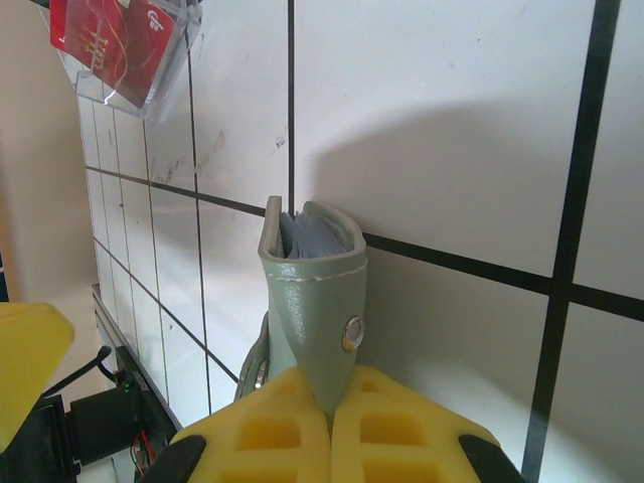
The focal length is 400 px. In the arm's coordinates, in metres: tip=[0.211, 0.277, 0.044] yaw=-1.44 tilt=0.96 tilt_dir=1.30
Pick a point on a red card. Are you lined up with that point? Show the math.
Red card: at (119, 37)
Spot straight below the gripper: (422, 355)
Gap right in the picture ≈ -0.183 m
Gap up in the picture ≈ 0.133 m
Picture right, in the arm's axes = (cos(yaw), sin(yaw)) = (cos(-1.44), sin(-1.44)) = (0.130, -0.991)
Picture up, in the arm's axes = (-sin(yaw), cos(yaw)) = (0.991, 0.130)
Move = gap right × picture right + gap up × picture up = -0.183 × (0.130, -0.991) + 0.133 × (0.991, 0.130) = (0.108, 0.199) m
Target = tip + move = (0.211, 0.277) + (0.108, 0.199) = (0.319, 0.476) m
Distance to move = √(0.108² + 0.199²) = 0.226 m
Lined up (within 0.02 m)? 0.226 ≥ 0.02, so no
